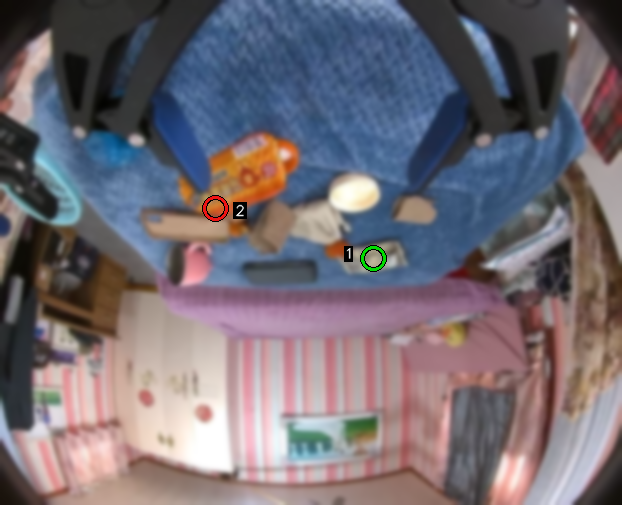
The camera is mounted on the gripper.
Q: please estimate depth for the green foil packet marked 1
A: around 44.7 centimetres
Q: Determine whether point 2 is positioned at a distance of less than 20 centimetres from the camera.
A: no
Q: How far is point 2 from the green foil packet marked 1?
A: around 30.4 centimetres
